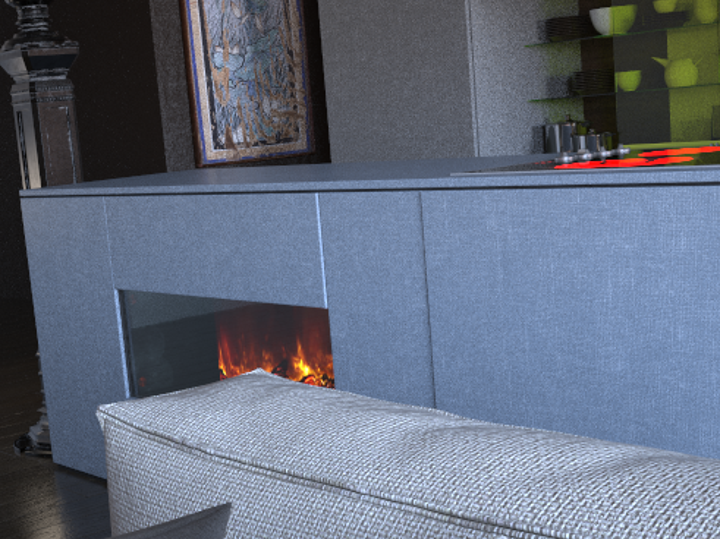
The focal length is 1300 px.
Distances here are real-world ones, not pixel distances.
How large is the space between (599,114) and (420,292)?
3.58m

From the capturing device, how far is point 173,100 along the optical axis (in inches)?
260

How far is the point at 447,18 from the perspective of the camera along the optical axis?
5562 mm

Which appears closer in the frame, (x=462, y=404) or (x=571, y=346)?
(x=571, y=346)

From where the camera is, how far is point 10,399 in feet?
16.2

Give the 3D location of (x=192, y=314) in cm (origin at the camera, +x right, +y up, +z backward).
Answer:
(-41, -11, -320)

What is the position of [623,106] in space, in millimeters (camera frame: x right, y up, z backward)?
(1054, 652, -5371)

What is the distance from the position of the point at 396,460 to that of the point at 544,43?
4576 mm

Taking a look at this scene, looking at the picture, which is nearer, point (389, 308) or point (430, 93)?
point (389, 308)

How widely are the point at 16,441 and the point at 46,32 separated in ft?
4.32

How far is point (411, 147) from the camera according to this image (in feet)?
19.1

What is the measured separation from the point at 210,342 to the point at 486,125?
2.70m

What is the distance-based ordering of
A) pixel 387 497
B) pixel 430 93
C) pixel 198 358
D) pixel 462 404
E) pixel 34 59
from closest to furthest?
pixel 387 497 → pixel 462 404 → pixel 198 358 → pixel 34 59 → pixel 430 93

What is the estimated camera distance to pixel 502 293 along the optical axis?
2.39 m

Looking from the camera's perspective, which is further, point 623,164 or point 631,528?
point 623,164

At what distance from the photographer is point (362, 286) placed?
2.68 metres

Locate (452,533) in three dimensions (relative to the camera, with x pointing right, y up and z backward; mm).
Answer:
(80, -230, -1128)

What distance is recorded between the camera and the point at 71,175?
4079 millimetres

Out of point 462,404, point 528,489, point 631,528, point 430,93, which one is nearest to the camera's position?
point 631,528

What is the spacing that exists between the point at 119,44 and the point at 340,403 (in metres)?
5.60

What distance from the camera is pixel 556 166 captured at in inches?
96.7

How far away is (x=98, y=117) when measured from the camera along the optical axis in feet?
23.0

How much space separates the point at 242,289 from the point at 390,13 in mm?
3081
